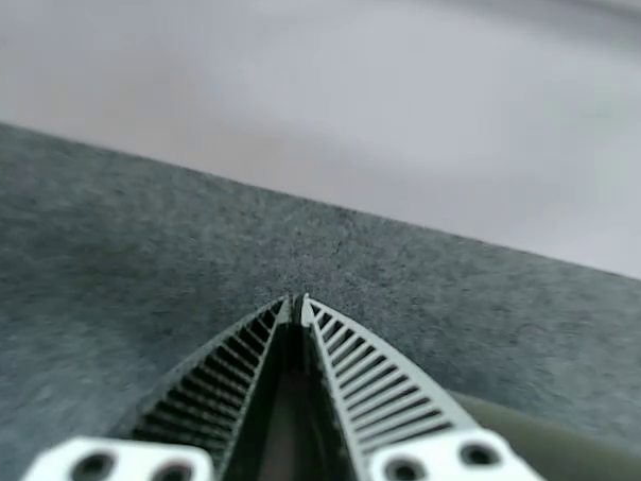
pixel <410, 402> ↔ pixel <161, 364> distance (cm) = 26
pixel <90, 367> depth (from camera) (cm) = 30
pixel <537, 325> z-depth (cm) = 38
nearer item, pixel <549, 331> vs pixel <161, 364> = pixel <161, 364>
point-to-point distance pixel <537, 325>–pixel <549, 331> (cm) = 1
